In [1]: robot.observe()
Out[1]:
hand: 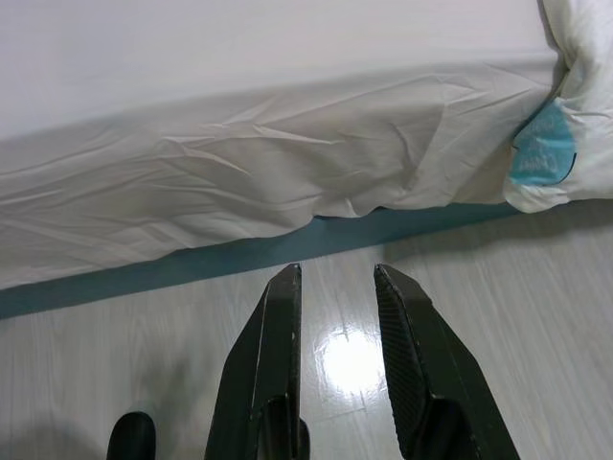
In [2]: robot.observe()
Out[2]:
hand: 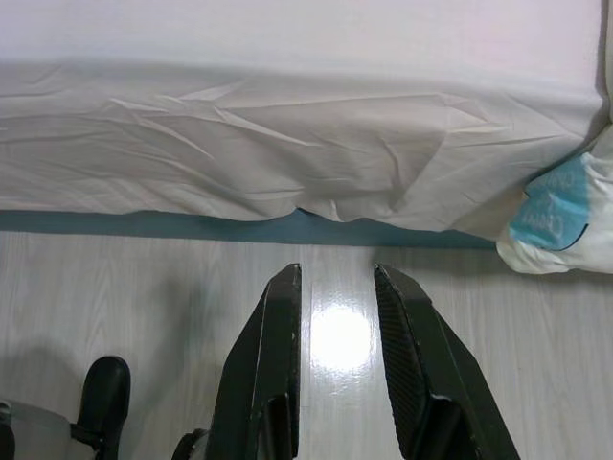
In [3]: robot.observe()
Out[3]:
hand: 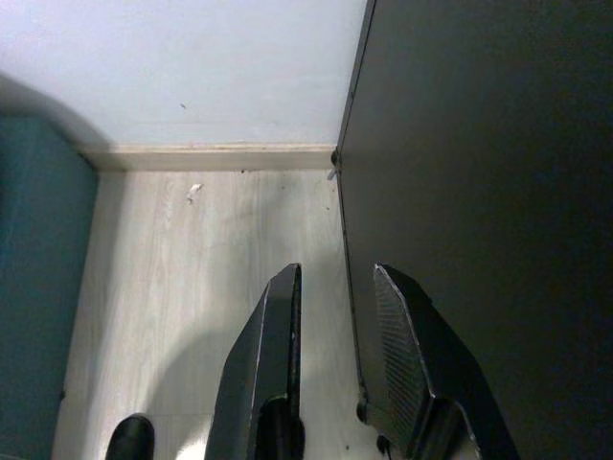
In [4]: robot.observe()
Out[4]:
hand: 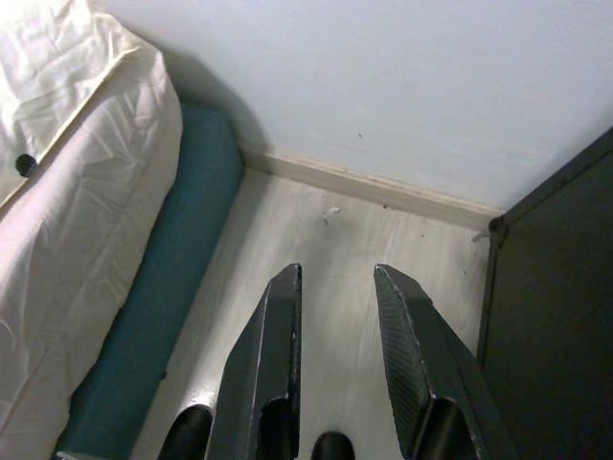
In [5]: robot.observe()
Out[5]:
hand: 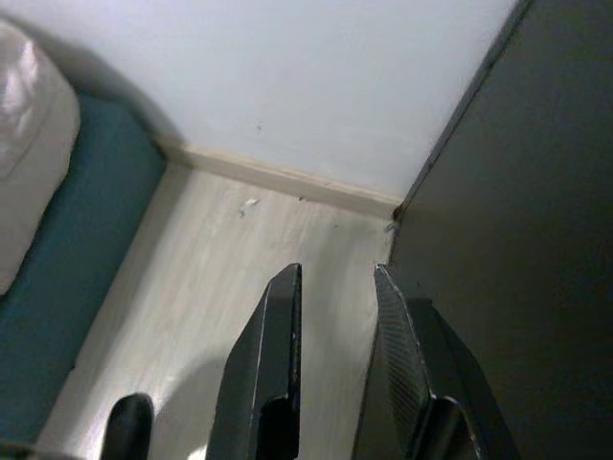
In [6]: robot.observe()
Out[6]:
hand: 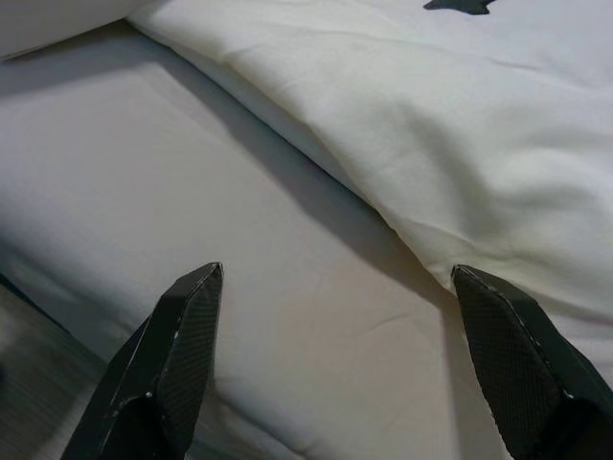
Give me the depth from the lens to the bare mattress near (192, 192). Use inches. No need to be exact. 5 in
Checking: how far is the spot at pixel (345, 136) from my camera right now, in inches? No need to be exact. 4 in
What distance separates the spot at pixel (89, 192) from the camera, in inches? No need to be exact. 5 in
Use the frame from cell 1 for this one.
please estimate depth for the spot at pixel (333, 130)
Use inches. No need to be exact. 14 in
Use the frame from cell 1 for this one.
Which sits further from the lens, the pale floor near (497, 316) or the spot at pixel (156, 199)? The pale floor near (497, 316)
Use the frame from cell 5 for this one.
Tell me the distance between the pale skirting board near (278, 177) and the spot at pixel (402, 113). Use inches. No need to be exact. 12 in
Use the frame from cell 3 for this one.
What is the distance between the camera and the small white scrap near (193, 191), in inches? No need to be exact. 31 in
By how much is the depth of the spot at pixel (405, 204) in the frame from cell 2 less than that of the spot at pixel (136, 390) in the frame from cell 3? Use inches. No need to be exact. 9 in
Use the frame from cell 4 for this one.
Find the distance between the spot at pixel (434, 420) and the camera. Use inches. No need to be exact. 3 in
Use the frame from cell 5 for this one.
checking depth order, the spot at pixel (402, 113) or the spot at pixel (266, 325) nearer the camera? The spot at pixel (266, 325)
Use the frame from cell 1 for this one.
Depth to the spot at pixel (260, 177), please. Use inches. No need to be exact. 15 in
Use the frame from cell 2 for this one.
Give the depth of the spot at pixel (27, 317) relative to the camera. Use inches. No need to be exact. 25 in
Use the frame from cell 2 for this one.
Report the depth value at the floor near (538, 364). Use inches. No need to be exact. 27 in
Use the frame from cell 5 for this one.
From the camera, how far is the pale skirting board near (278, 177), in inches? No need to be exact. 29 in
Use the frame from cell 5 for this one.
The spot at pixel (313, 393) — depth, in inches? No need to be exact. 25 in
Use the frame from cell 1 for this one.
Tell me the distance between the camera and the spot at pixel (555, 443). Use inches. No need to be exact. 26 in
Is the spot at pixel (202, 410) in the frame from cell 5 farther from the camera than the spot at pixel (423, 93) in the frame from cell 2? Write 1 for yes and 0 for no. 1
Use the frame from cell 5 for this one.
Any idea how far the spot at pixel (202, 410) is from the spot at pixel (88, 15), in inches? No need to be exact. 24 in
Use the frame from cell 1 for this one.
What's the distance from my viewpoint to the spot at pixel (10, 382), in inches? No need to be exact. 25 in
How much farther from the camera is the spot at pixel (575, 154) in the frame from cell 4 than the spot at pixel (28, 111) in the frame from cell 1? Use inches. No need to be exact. 7 in
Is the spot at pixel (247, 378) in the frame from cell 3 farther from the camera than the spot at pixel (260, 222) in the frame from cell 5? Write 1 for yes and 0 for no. 0
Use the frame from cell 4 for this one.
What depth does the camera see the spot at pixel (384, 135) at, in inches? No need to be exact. 23 in
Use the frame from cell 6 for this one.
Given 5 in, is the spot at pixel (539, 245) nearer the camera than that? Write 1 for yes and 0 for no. 1
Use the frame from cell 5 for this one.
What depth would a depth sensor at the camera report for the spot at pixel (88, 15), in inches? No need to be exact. 19 in
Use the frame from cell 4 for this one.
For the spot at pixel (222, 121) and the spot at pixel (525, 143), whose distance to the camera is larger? The spot at pixel (222, 121)
